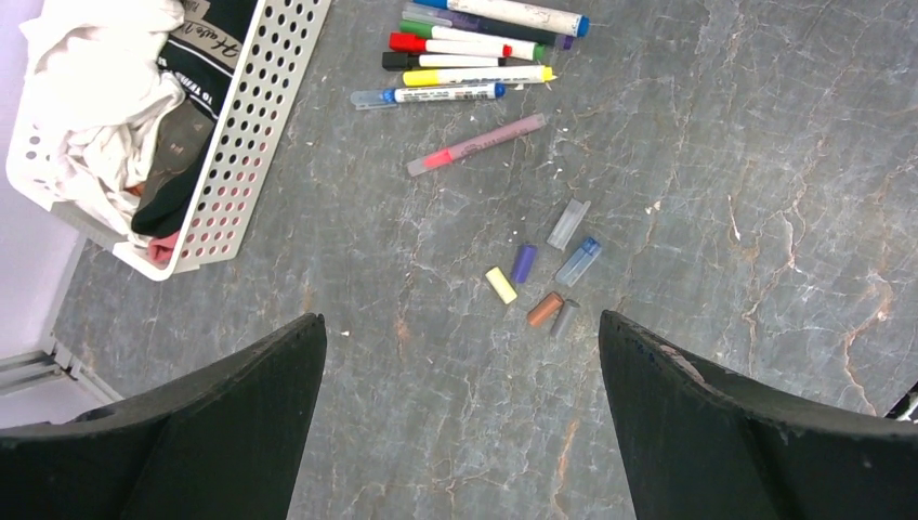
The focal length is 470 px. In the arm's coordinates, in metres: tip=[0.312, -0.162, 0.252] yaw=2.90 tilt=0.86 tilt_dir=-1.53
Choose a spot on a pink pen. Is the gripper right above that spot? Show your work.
Pink pen: at (527, 125)
Spot straight below the gripper: (554, 265)
Gap right in the image: about -0.020 m
Gap up in the image: about 0.109 m
Image right, in the arm's axes = (cos(yaw), sin(yaw)) = (cos(2.90), sin(2.90)) = (-0.971, 0.239)
Image up, in the arm's axes = (-sin(yaw), cos(yaw)) = (-0.239, -0.971)
Move = gap right * image right + gap up * image up = -0.020 * (-0.971, 0.239) + 0.109 * (-0.239, -0.971) = (-0.007, -0.111) m
New position = tip + move = (0.312, -0.162) + (-0.007, -0.111) = (0.305, -0.273) m
Distance to move = sqrt((-0.007)^2 + (-0.111)^2) = 0.111 m
Lined up (within 0.02 m)? 0.111 >= 0.02, so no
